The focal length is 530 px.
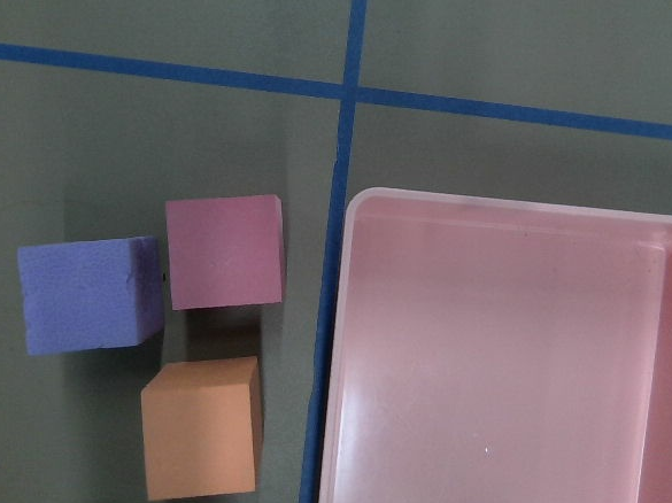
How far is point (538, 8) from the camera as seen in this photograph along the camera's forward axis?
1.164 ft

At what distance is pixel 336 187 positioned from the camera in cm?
35.1

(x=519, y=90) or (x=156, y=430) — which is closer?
(x=156, y=430)

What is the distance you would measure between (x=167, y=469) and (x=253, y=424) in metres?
0.051

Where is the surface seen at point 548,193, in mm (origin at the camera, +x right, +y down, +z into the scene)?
(145, -40, 362)

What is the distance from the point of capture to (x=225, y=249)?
28.9cm

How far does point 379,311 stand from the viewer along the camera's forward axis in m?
0.351

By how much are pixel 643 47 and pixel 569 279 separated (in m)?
0.167

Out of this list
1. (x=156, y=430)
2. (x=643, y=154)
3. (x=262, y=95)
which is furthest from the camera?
(x=643, y=154)

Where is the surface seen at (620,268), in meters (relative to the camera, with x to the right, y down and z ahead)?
(0.195, 0.011, 0.363)

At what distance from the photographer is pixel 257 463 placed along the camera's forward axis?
0.315 m

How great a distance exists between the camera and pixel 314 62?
345 mm

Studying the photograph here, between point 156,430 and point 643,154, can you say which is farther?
point 643,154

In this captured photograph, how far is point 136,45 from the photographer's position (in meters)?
0.336

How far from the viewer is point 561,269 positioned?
0.360 metres

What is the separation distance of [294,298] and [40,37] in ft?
0.753

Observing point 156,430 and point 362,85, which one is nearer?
point 156,430

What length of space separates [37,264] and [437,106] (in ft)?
0.847

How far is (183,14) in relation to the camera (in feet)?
1.107

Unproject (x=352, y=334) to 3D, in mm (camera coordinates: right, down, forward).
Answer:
(11, 55, 350)

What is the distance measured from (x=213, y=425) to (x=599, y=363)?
25.9cm

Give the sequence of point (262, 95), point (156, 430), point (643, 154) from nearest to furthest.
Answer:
point (156, 430) < point (262, 95) < point (643, 154)

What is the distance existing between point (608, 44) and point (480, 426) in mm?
274
